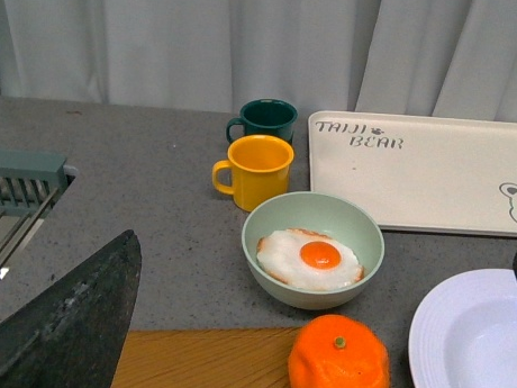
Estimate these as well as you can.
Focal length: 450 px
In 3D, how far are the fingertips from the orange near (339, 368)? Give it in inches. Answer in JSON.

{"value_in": 9.2}

